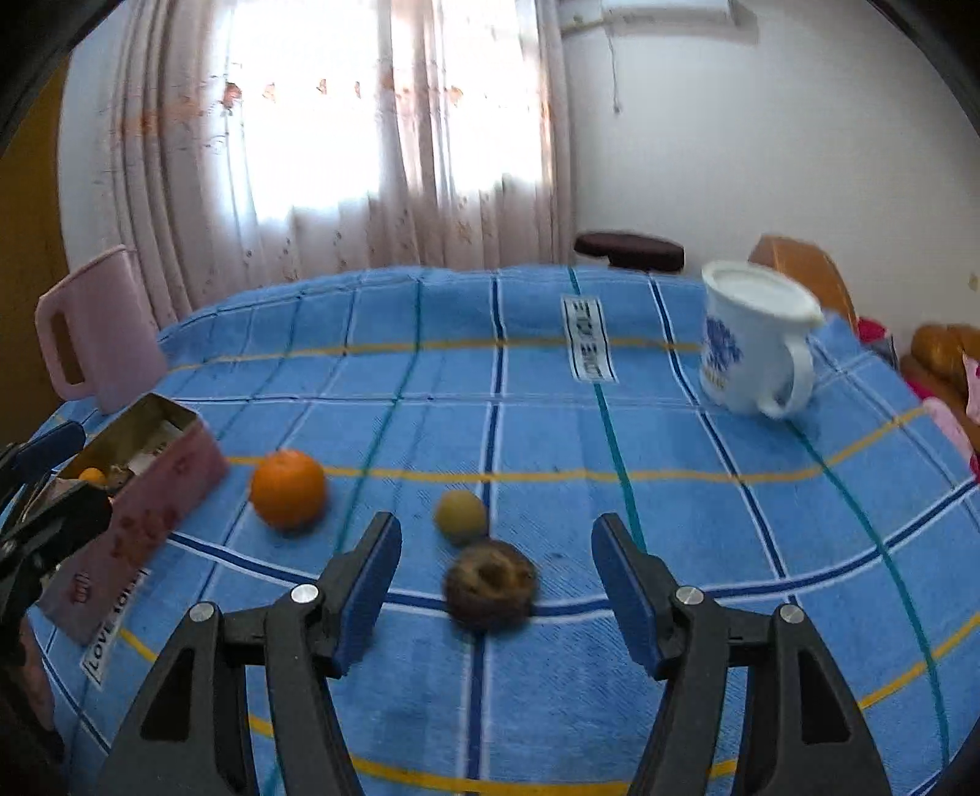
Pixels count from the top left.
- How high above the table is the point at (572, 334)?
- 0.016 m
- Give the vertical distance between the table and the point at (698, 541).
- 0.000 m
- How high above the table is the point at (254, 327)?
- 0.029 m
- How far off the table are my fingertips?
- 0.046 m
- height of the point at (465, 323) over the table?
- 0.022 m
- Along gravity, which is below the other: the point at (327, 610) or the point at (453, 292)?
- the point at (453, 292)
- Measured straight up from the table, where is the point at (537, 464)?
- 0.000 m
